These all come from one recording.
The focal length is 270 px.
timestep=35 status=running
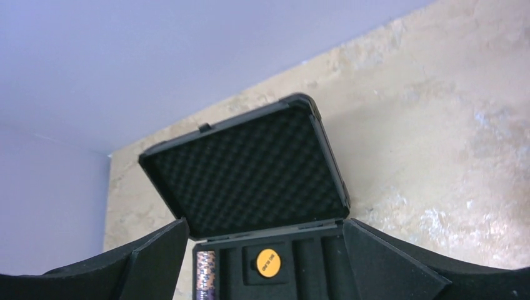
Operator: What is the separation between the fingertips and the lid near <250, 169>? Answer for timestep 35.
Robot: Around 12.3 inches.
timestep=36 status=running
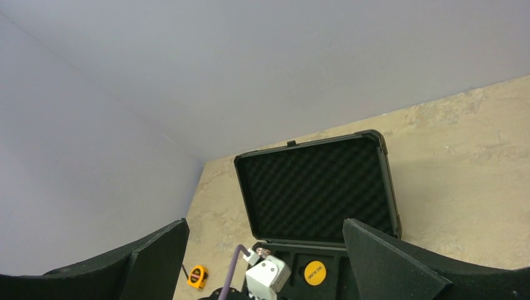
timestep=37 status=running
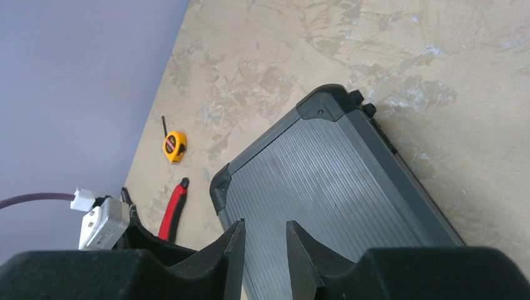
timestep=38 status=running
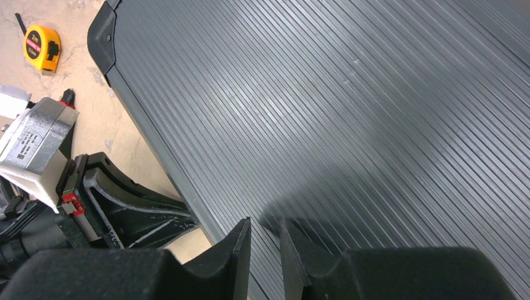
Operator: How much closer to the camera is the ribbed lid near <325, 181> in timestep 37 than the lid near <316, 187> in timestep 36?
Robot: 11.6 inches.
